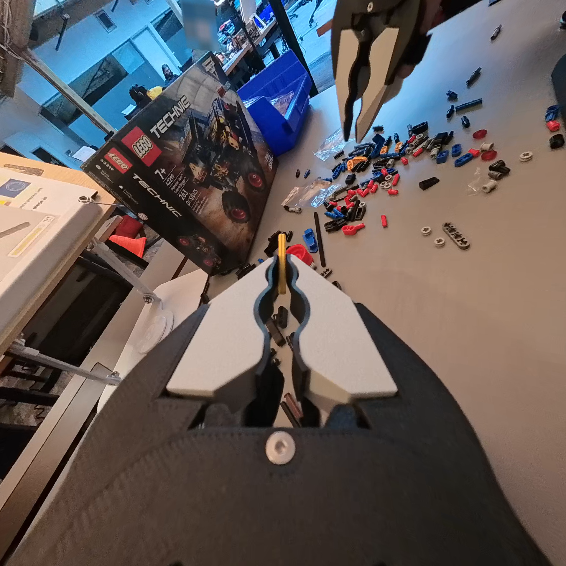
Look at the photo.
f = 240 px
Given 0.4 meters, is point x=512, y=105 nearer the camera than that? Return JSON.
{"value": true}
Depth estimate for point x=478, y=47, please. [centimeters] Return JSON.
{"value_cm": 32}
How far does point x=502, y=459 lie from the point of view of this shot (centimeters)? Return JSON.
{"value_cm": 12}
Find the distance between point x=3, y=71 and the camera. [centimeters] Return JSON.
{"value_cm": 473}
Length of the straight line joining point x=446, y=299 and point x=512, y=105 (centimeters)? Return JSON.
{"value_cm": 22}
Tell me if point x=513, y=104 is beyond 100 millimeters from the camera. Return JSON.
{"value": true}
